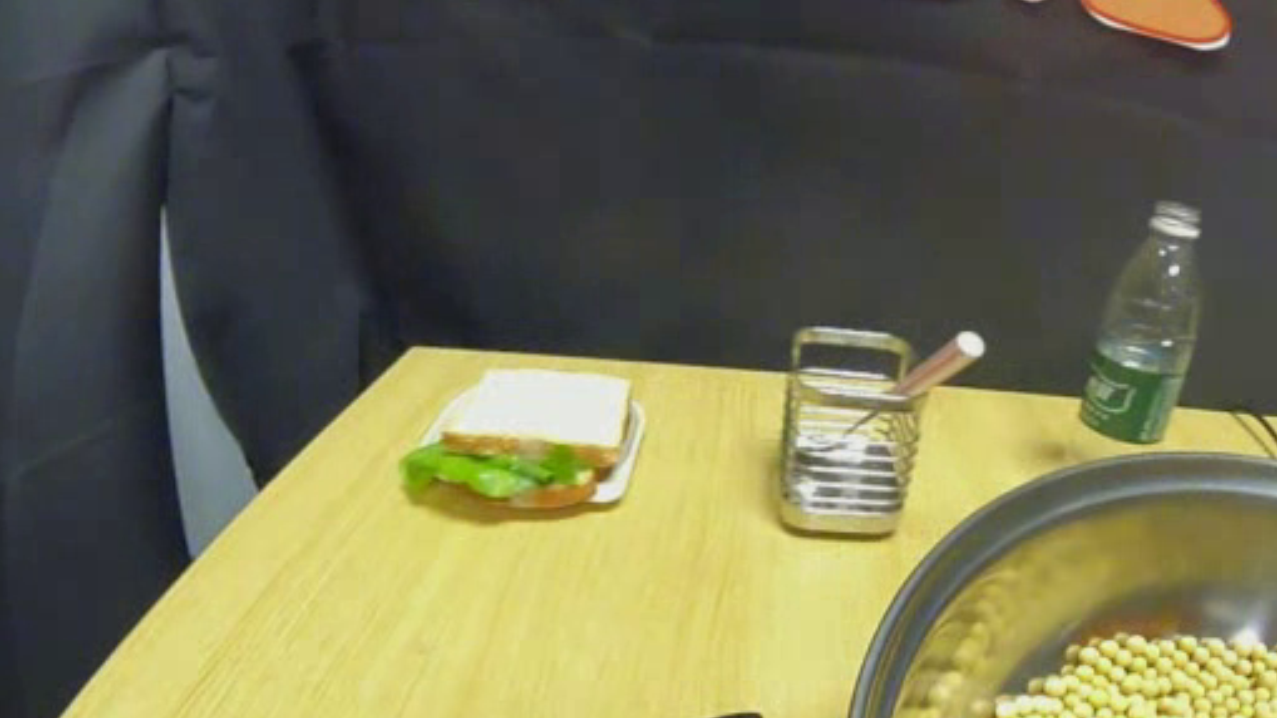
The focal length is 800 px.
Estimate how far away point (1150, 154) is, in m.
0.646
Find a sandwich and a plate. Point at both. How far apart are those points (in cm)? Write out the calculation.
Sandwich: pixel (530, 435), depth ~ 45.0 cm
Plate: pixel (610, 490), depth ~ 48.1 cm
Offset across the image ~ 5.7 cm
Depth offset = 48.1 - 45.0 = 3.1 cm
Straight-line distance = sqrt(offset across the image**2 + depth offset**2) = sqrt(5.7**2 + 3.1**2) = 6.5 cm
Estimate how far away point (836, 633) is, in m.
0.392
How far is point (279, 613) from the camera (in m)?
0.342
